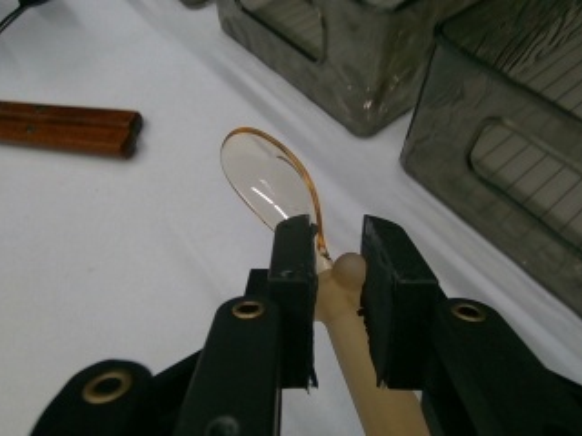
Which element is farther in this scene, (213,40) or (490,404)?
(213,40)

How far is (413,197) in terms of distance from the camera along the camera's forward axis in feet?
0.653

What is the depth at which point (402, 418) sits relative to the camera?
78 mm

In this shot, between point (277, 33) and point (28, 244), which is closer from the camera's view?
point (28, 244)

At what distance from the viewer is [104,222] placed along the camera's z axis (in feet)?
0.665

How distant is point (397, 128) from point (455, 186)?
0.060 meters

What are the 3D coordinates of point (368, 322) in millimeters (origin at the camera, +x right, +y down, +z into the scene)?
(17, 23, 85)

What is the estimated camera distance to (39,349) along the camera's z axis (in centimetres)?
17.0

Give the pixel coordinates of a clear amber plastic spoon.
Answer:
(270, 182)

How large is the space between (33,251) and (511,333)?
0.690 ft

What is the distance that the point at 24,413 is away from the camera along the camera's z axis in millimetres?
156

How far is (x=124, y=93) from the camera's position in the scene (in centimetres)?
25.4

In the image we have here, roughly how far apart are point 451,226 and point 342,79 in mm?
91

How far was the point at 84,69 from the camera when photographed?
0.270m

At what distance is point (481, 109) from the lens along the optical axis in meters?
0.146

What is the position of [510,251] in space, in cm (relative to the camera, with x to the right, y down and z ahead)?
(9.8, 1.5, 17.5)

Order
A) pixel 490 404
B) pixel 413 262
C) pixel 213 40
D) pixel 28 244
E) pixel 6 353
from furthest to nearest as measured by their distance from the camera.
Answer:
pixel 213 40 → pixel 28 244 → pixel 6 353 → pixel 413 262 → pixel 490 404

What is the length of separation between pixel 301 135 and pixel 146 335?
13.1cm
